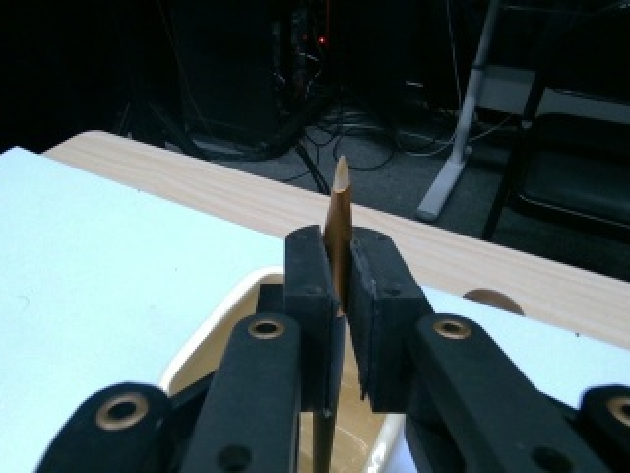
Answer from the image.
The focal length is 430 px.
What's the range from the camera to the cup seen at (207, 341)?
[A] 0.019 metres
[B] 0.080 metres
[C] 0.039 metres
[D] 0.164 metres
[D]
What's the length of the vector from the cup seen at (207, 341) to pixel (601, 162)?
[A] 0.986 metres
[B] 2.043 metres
[A]
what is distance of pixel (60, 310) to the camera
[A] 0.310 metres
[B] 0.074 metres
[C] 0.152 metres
[A]
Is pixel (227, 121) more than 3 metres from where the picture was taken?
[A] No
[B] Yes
[A]
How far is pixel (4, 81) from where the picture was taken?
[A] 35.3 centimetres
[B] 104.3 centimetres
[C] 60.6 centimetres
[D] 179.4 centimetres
[B]
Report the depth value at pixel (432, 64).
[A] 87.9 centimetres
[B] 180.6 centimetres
[B]
